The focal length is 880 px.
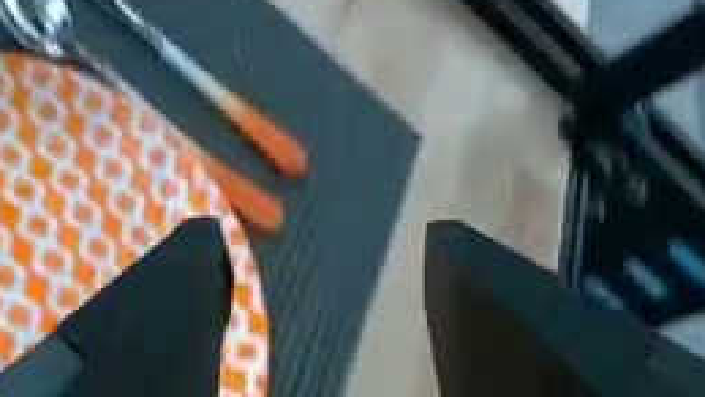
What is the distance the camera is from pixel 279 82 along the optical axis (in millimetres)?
517

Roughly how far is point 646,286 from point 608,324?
83.8 cm

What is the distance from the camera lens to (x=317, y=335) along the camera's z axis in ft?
1.490

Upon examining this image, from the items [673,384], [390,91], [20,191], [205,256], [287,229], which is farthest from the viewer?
[390,91]

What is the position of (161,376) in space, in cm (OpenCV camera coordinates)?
(-1.5, 1.4, 6.8)

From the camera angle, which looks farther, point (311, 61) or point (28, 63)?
point (311, 61)

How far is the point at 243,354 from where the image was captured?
0.389m

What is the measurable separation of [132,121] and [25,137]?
50 millimetres

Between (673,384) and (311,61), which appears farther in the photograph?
(311,61)

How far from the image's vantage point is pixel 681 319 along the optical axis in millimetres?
892

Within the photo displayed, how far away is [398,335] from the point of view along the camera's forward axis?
0.495 m

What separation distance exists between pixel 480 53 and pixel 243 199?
0.301 metres

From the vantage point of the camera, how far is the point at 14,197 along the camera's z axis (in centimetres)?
36.8

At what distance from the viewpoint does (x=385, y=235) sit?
0.523 meters

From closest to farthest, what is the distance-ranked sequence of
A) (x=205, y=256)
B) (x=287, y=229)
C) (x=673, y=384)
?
(x=673, y=384) → (x=205, y=256) → (x=287, y=229)

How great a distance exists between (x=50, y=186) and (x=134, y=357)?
1.088 ft

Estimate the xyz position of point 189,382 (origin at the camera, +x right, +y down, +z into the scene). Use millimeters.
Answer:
(-15, 16, 80)

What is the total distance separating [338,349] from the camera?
18.15 inches

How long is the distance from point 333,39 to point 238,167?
0.145 metres

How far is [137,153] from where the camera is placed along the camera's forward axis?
403 mm

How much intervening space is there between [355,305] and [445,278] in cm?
38.4

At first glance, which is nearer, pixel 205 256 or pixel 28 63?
pixel 205 256

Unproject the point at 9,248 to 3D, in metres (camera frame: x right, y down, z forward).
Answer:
(-0.144, 0.021, 0.357)
